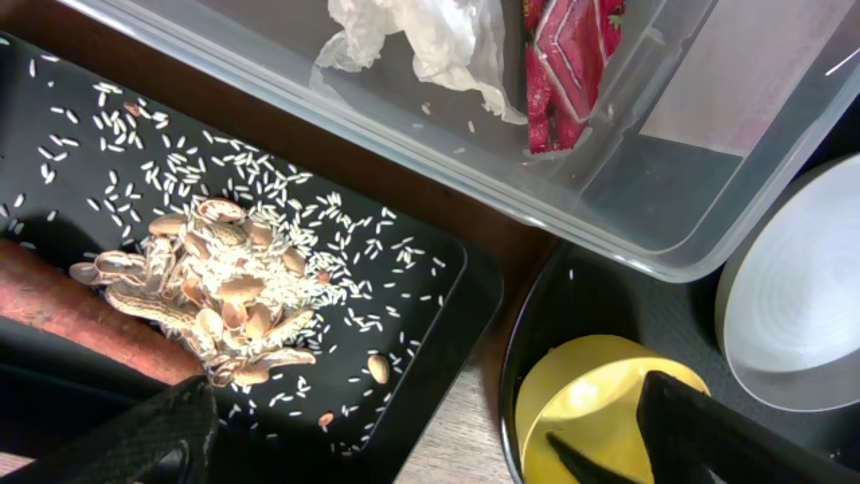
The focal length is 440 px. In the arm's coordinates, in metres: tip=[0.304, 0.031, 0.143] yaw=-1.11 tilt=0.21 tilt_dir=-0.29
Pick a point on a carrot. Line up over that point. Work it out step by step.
Carrot: at (67, 309)
Going straight down, the gripper lands at: (389, 222)
Gap right in the image ≈ -0.157 m
Gap up in the image ≈ -0.036 m
Image right, in the arm's axes = (cos(yaw), sin(yaw)) = (cos(-1.11), sin(-1.11)) = (0.445, -0.896)
Image up, in the arm's axes = (-sin(yaw), cos(yaw)) = (0.896, 0.445)
Move = gap right * image right + gap up * image up = -0.157 * (0.445, -0.896) + (-0.036) * (0.896, 0.445) = (-0.102, 0.125) m
Target = tip + move = (0.304, 0.031) + (-0.102, 0.125) = (0.202, 0.156) m
Distance to move = sqrt((-0.102)^2 + 0.125^2) = 0.161 m
Lined up before moving (within 0.02 m)? 0.161 >= 0.02, so no
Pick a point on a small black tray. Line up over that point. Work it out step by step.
Small black tray: at (450, 303)
Going straight down, the gripper lands at: (389, 222)
Gap right in the image ≈ 0.035 m
Gap up in the image ≈ -0.051 m
Image right, in the arm's axes = (cos(yaw), sin(yaw)) = (cos(-1.11), sin(-1.11)) = (0.445, -0.896)
Image up, in the arm's axes = (-sin(yaw), cos(yaw)) = (0.896, 0.445)
Move = gap right * image right + gap up * image up = 0.035 * (0.445, -0.896) + (-0.051) * (0.896, 0.445) = (-0.030, -0.054) m
Target = tip + move = (0.304, 0.031) + (-0.030, -0.054) = (0.274, -0.023) m
Distance to move = sqrt((-0.030)^2 + (-0.054)^2) = 0.062 m
Lined up before moving (within 0.02 m)? 0.062 >= 0.02, so no
